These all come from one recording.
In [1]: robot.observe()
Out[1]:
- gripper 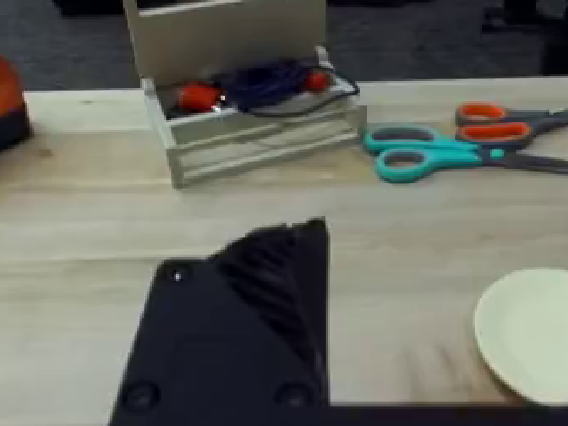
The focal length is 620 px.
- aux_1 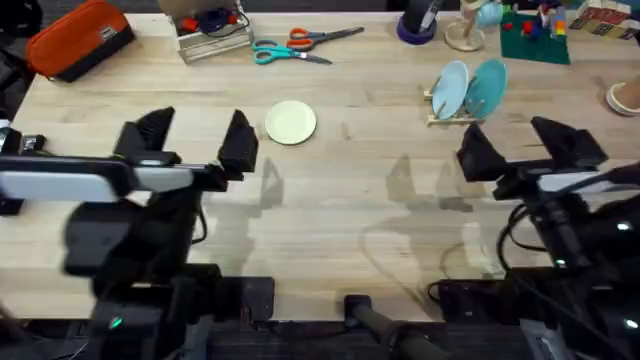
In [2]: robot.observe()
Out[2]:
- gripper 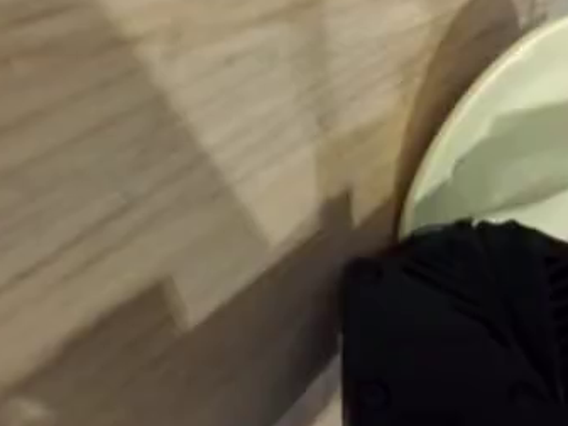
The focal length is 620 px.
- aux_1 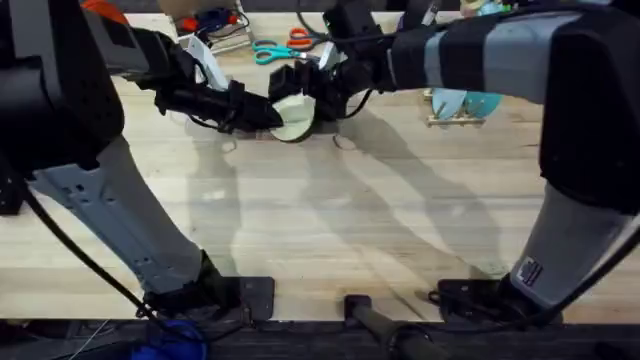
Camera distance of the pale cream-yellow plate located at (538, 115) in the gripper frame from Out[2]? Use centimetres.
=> 18.7
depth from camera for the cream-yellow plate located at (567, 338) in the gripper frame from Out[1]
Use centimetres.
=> 38.5
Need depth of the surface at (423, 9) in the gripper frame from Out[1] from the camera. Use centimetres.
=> 294.3
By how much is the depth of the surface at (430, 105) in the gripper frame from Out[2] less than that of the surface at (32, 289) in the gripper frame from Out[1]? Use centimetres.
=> 29.3
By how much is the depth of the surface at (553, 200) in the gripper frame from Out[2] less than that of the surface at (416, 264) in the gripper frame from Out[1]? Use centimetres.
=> 24.3
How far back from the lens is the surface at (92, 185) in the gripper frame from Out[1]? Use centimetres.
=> 54.9
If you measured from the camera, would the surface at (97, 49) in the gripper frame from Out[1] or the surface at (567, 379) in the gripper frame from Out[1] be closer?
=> surface at (567, 379) in the gripper frame from Out[1]
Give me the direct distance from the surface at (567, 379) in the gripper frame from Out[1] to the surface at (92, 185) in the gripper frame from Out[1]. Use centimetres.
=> 40.4
